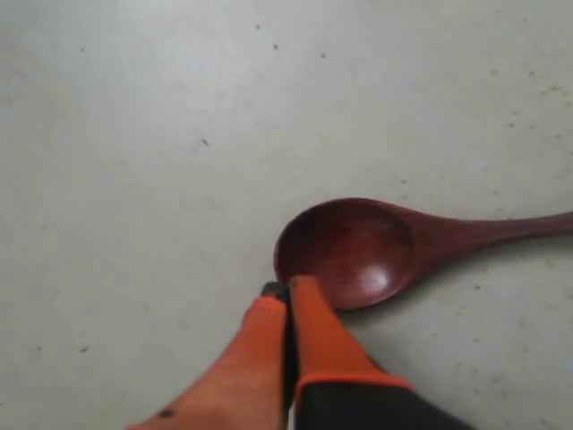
- The distance from the gripper fingertips to the wooden spoon at pixel <359, 248> is what? Roughly is fine.
- 2 in.
